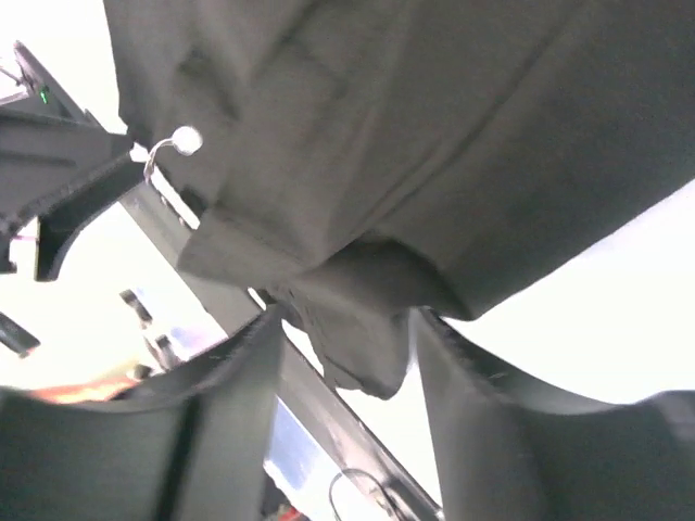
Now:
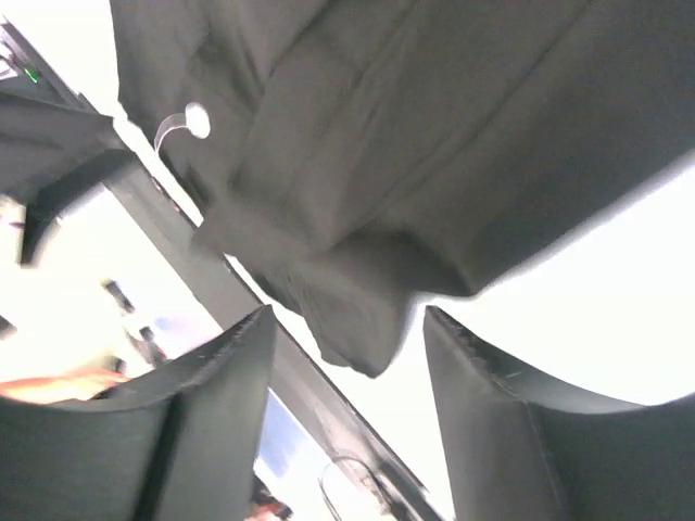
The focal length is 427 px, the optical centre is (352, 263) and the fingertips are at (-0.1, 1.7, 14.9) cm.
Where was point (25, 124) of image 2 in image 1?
[36, 142]
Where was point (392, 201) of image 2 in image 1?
[382, 215]
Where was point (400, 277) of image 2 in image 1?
[397, 293]
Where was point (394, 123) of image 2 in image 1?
[379, 134]
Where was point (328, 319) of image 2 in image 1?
[329, 337]
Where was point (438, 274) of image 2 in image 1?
[435, 292]
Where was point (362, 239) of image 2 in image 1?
[355, 254]
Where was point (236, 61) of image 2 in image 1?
[221, 73]
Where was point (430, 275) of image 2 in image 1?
[428, 292]
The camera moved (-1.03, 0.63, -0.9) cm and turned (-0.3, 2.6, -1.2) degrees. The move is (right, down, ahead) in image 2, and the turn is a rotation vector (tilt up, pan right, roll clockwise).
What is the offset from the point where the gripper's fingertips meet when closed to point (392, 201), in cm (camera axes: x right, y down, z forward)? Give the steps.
In image 1: (382, 215)
Lens distortion: small
With the camera's turn undone = (382, 215) rotated by (0.3, -2.6, 1.2) degrees = (364, 213)
Disparity in x = 364 - 392 = -28 px
Pixels from centre = 364 - 352 = 12 px
Depth = (focal length * move right - pixels from centre * move ahead) / disparity = (427 * (-1.03) - 12 * (-0.9)) / (-28) = (-439.81 - (-10.8)) / (-28) = -429.01 / (-28) = 15.3 cm
Right of the camera = (x - centre x) * depth / focal length = (392 - 352) * 15.3 / 427 = 1.4 cm
Down from the camera = (y - centre y) * depth / focal length = (201 - 263) * 15.3 / 427 = -2.2 cm
From the fingertips = (right, down, depth) - fingertips = (1.4, -2.2, 15.3) - (-0.1, 1.7, 14.9) = (1.5, -3.9, 0.4) cm
Would closing now pinch that exact spot? no
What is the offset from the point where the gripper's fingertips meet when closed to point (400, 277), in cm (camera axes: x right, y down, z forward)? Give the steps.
In image 1: (397, 293)
Lens distortion: small
With the camera's turn undone = (397, 293) rotated by (0.3, -2.6, 1.2) degrees = (377, 291)
Disparity in x = 377 - 400 = -23 px
Pixels from centre = 377 - 352 = 25 px
Depth = (focal length * move right - pixels from centre * move ahead) / disparity = (427 * (-1.03) - 25 * (-0.9)) / (-23) = (-439.81 - (-22.5)) / (-23) = -417.31 / (-23) = 18.1 cm
Right of the camera = (x - centre x) * depth / focal length = (400 - 352) * 18.1 / 427 = 2.0 cm
Down from the camera = (y - centre y) * depth / focal length = (277 - 263) * 18.1 / 427 = 0.6 cm
From the fingertips = (right, down, depth) - fingertips = (2.0, 0.6, 18.1) - (-0.1, 1.7, 14.9) = (2.1, -1.1, 3.2) cm
Would closing now pinch that exact spot? no
